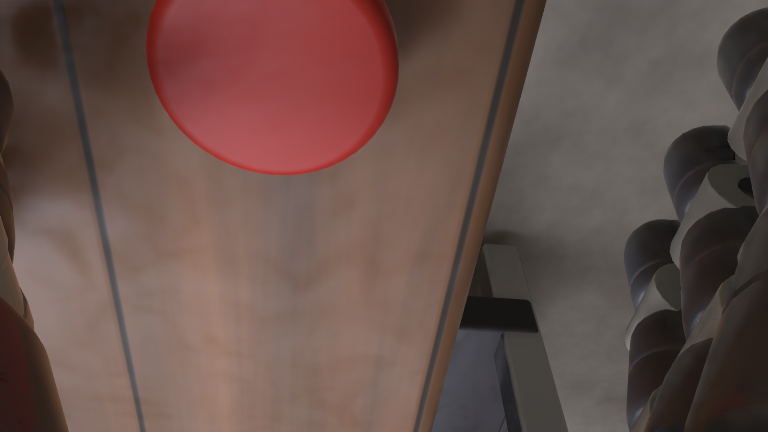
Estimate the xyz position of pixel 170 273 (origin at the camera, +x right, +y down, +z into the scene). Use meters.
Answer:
(-0.075, 0.020, 0.226)

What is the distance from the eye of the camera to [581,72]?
3.511 ft

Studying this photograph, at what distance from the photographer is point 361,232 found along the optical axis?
21.6 cm

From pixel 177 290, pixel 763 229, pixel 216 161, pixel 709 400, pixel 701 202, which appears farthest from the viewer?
pixel 177 290

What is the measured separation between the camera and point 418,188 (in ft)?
0.67

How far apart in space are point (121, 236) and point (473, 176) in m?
0.12

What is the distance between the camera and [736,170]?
0.14 m

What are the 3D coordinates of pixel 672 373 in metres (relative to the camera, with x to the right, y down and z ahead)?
(0.046, 0.025, 0.103)

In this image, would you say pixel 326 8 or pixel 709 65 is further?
pixel 709 65

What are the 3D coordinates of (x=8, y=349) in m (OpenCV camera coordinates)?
(-0.049, 0.017, 0.083)

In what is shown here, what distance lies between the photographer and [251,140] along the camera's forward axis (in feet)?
0.49

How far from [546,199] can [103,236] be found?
1.09m

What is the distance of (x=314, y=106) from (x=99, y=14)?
7.0cm

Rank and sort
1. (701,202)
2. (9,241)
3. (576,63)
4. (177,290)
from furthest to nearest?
1. (576,63)
2. (177,290)
3. (701,202)
4. (9,241)

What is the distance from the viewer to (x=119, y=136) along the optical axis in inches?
7.56

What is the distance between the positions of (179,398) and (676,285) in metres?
0.20

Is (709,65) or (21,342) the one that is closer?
(21,342)

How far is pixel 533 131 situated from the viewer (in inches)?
44.80

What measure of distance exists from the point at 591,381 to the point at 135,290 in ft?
4.97

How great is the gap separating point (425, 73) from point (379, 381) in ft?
0.45

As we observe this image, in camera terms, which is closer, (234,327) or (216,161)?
(216,161)

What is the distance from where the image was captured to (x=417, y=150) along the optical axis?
7.74 inches

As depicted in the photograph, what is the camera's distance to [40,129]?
7.48 inches
